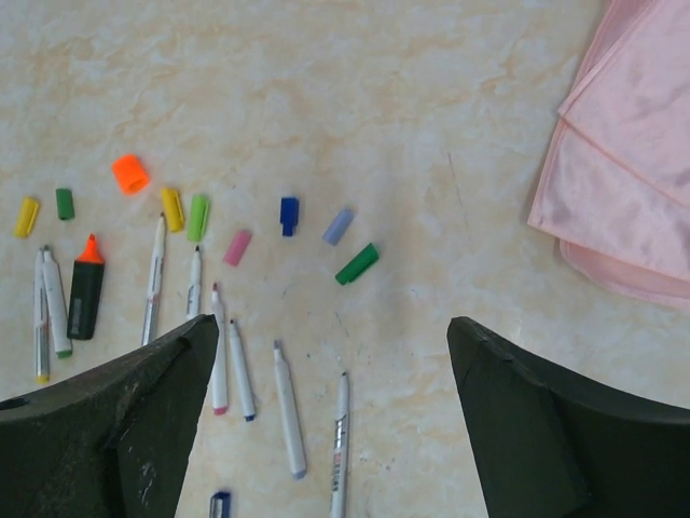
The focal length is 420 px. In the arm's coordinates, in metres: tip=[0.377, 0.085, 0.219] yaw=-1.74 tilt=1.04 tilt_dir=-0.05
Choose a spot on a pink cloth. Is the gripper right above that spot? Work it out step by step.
Pink cloth: pixel (625, 162)
Where the gripper would land: (387, 325)
Error right in the picture ≈ 0.185 m
Error up in the picture ≈ 0.124 m
Picture right, in the arm's axes = (cos(yaw), sin(yaw)) = (cos(-1.74), sin(-1.74)) = (-0.168, -0.986)
Picture up, in the arm's axes = (-sin(yaw), cos(yaw)) = (0.986, -0.168)
Move = error right × picture right + error up × picture up = 0.185 × (-0.168, -0.986) + 0.124 × (0.986, -0.168) = (0.091, -0.203) m
New position = tip + move = (0.377, 0.085) + (0.091, -0.203) = (0.468, -0.118) m
Length of the move = √(0.091² + (-0.203)²) = 0.222 m
Lined up (within 0.02 m)? 0.222 ≥ 0.02, so no
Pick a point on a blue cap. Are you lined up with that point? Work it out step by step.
Blue cap: pixel (290, 214)
Where the gripper would land: (387, 325)
Error right in the picture ≈ -0.081 m
Error up in the picture ≈ 0.095 m
Picture right, in the arm's axes = (cos(yaw), sin(yaw)) = (cos(-1.74), sin(-1.74)) = (-0.168, -0.986)
Picture up, in the arm's axes = (-sin(yaw), cos(yaw)) = (0.986, -0.168)
Move = error right × picture right + error up × picture up = -0.081 × (-0.168, -0.986) + 0.095 × (0.986, -0.168) = (0.107, 0.064) m
New position = tip + move = (0.377, 0.085) + (0.107, 0.064) = (0.484, 0.149) m
Length of the move = √(0.107² + 0.064²) = 0.125 m
Lined up (within 0.02 m)? 0.125 ≥ 0.02, so no
